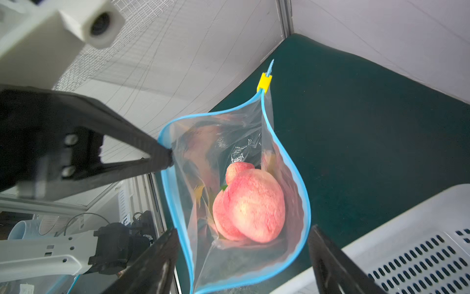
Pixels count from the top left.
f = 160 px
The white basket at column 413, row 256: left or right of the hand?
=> Right
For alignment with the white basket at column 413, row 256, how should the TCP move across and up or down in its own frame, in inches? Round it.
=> 11 inches right / 7 inches down
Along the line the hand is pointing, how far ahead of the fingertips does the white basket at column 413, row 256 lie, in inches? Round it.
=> 4 inches
